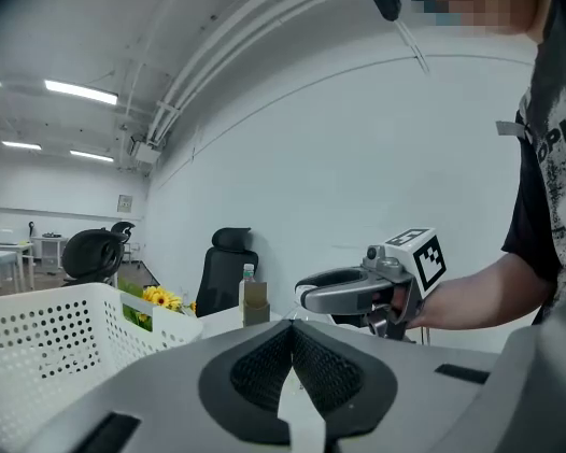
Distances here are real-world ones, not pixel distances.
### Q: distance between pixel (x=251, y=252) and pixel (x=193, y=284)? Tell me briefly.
distance from pixel (x=251, y=252) to pixel (x=193, y=284) is roughly 121 cm

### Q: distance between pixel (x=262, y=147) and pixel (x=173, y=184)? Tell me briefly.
distance from pixel (x=262, y=147) to pixel (x=173, y=184) is roughly 218 cm

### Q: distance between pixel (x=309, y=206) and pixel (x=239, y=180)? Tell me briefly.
distance from pixel (x=309, y=206) to pixel (x=239, y=180) is roughly 70 cm

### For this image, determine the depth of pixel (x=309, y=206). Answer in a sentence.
As far as I can tell, pixel (x=309, y=206) is 87 cm from the camera.

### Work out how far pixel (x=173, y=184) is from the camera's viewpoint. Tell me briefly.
Pixel (x=173, y=184) lies at roughly 251 cm from the camera.

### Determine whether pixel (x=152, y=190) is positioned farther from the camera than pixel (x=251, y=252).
yes

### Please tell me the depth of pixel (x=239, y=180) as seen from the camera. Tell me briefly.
Looking through the camera, pixel (x=239, y=180) is about 129 cm away.

